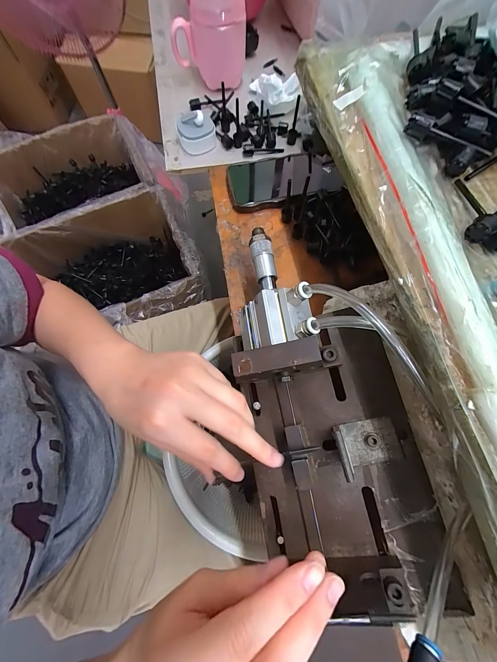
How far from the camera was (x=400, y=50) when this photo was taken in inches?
9.05

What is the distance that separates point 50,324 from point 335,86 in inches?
13.83

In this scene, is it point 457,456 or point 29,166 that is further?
point 29,166

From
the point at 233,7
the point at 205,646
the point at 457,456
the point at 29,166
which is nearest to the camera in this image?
the point at 205,646

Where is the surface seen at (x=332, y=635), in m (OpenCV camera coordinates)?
(0.049, 0.179, 0.152)

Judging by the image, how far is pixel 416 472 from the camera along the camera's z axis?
0.22 metres

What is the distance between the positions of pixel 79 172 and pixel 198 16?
2.344 feet

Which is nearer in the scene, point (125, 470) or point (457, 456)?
point (457, 456)

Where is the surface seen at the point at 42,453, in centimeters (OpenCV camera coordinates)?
(-18.7, 11.1, 23.5)

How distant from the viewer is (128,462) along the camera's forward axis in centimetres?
38.6

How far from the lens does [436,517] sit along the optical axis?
0.20 meters

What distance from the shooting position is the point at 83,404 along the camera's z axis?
34.0 centimetres

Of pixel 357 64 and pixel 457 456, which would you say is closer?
pixel 457 456

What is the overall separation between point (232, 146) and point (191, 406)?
404 millimetres

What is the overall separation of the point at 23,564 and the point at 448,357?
33.8cm

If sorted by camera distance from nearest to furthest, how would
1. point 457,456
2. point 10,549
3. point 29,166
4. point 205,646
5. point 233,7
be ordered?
point 205,646, point 457,456, point 10,549, point 233,7, point 29,166

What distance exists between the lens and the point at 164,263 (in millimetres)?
850

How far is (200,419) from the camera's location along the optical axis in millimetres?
172

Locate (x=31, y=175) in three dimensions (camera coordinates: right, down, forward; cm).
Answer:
(-70.6, -50.5, 84.5)

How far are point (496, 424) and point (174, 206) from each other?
836 millimetres

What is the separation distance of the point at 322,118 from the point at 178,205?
62.1cm

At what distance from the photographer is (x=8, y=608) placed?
0.19m

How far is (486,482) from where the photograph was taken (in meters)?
0.14
